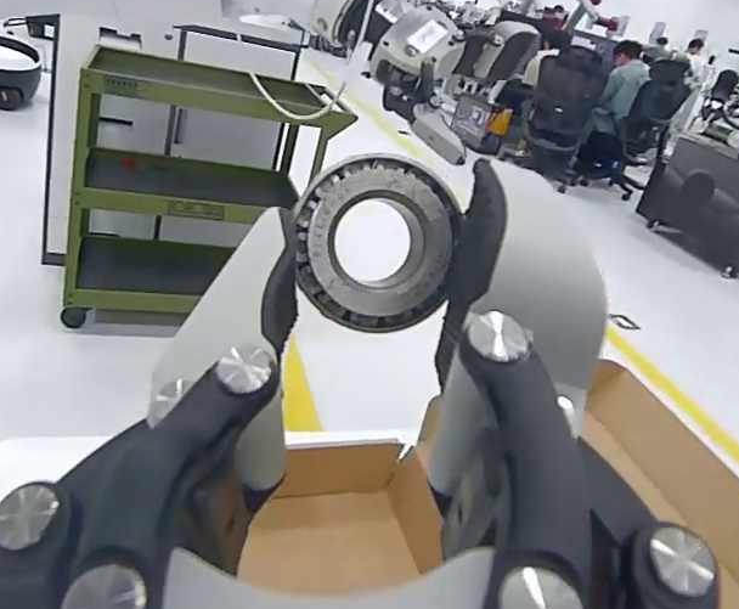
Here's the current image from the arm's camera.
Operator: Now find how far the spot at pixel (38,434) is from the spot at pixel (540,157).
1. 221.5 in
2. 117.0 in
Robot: 2
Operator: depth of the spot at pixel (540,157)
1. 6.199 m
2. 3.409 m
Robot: 2
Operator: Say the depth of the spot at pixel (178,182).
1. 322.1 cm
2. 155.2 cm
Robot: 2
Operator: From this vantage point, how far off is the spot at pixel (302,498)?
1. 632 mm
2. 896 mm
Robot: 1
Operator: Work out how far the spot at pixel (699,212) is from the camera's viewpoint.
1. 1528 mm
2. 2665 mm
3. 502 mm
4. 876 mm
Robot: 2
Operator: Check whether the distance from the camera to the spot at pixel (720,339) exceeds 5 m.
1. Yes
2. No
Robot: 2
